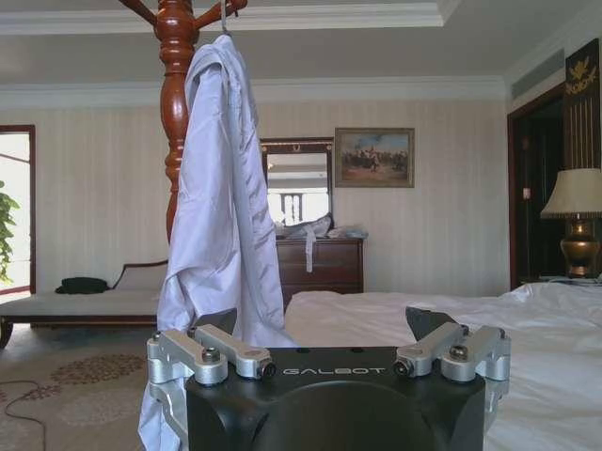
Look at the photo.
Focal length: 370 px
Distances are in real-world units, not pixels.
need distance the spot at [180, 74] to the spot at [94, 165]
About 369.6 cm, straight-line.
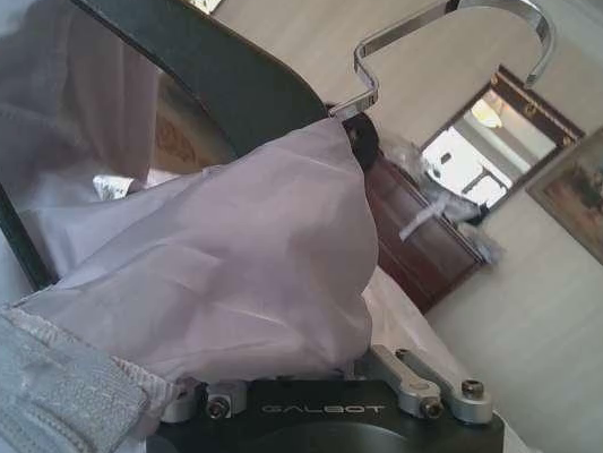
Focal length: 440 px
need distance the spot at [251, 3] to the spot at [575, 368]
About 398.9 cm, straight-line.
